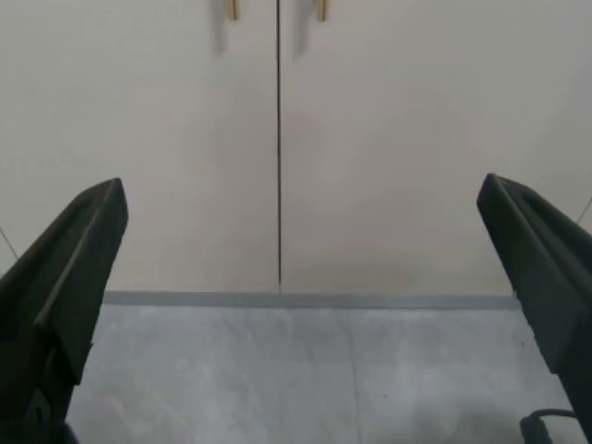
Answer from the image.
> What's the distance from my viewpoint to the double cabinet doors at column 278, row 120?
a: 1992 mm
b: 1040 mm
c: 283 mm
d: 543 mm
d: 543 mm
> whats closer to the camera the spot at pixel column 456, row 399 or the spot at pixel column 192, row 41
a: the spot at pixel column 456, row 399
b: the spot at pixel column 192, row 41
b: the spot at pixel column 192, row 41
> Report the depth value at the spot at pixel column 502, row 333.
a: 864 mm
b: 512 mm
a: 864 mm
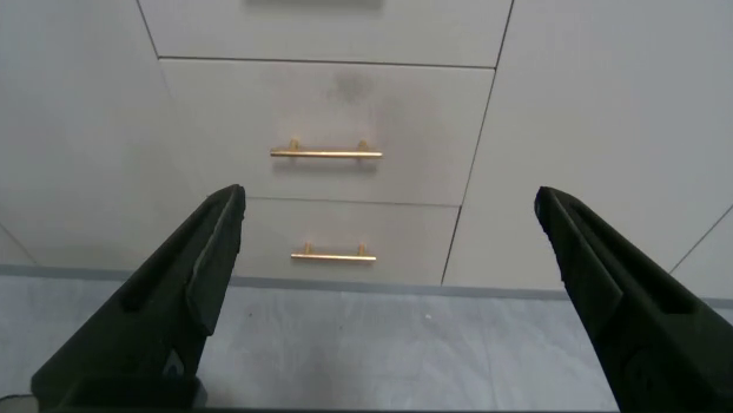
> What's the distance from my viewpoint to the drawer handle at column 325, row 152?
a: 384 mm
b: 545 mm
b: 545 mm
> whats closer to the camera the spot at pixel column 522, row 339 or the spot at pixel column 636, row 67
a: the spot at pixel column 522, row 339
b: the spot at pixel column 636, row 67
b: the spot at pixel column 636, row 67
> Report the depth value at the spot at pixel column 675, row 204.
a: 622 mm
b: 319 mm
a: 622 mm
